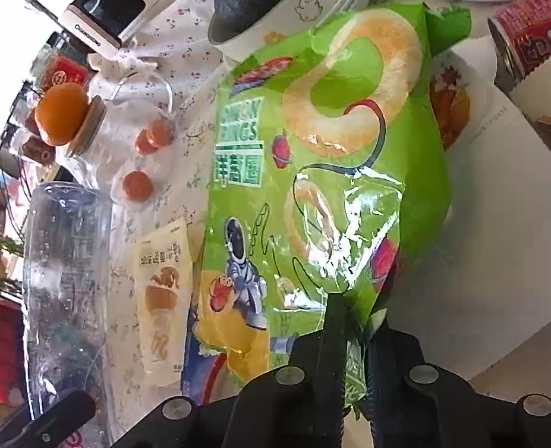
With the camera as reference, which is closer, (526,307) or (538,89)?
(526,307)

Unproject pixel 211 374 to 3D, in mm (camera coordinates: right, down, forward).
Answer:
(-47, 101, 232)

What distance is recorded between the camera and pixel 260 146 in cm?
14.8

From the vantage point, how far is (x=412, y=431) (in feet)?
0.21

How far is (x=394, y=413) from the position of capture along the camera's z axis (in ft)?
0.22

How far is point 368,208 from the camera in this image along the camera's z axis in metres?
0.10

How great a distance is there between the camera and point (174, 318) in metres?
0.32

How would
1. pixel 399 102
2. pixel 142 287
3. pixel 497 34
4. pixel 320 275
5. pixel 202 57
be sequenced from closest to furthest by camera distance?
1. pixel 399 102
2. pixel 320 275
3. pixel 497 34
4. pixel 142 287
5. pixel 202 57

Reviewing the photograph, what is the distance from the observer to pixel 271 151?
141mm

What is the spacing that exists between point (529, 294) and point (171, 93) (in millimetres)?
456

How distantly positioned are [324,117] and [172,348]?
26.8 cm

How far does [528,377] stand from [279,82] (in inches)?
6.64

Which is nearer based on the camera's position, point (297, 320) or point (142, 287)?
point (297, 320)

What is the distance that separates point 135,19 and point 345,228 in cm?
54.2

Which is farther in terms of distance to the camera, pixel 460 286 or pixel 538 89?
pixel 538 89

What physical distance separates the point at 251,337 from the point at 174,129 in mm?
372

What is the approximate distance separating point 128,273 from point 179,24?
34.2 centimetres

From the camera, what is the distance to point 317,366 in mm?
85

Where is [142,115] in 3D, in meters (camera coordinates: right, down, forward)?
(-0.184, -0.139, 0.454)

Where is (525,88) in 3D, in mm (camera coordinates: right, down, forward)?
(120, -68, 141)

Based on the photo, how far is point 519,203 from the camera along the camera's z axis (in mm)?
100

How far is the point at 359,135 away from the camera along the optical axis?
10.6cm

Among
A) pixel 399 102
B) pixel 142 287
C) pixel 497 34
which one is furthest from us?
pixel 142 287
